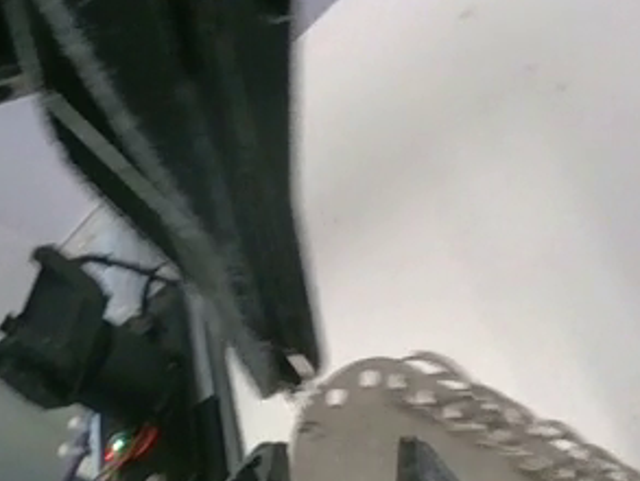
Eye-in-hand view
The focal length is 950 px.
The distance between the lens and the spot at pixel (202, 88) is 17.9 cm.
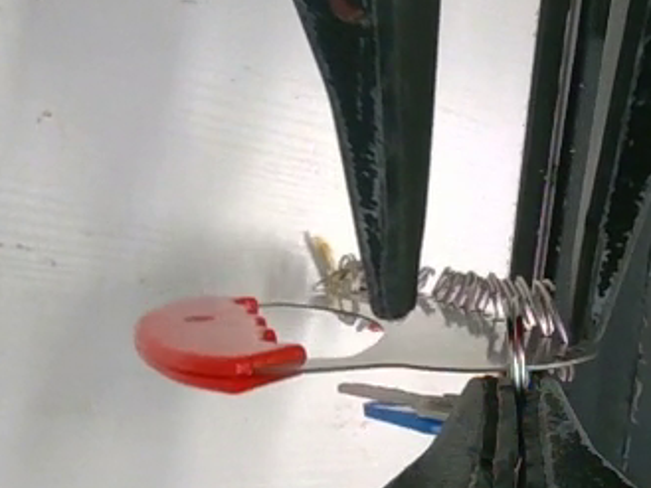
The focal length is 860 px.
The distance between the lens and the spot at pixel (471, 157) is 42.7 cm.
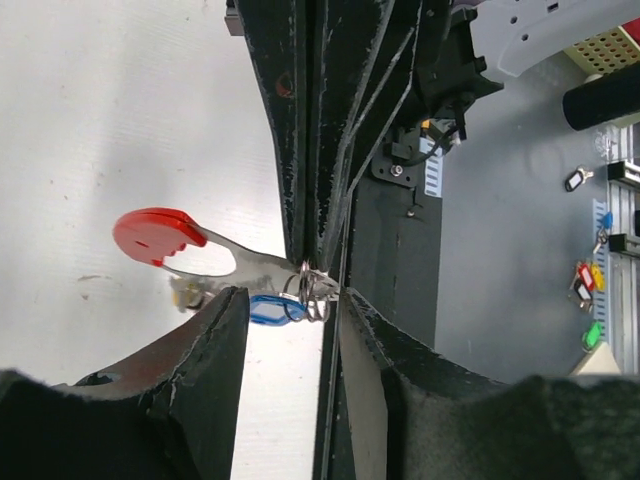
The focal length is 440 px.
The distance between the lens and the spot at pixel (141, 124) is 39.4 cm.
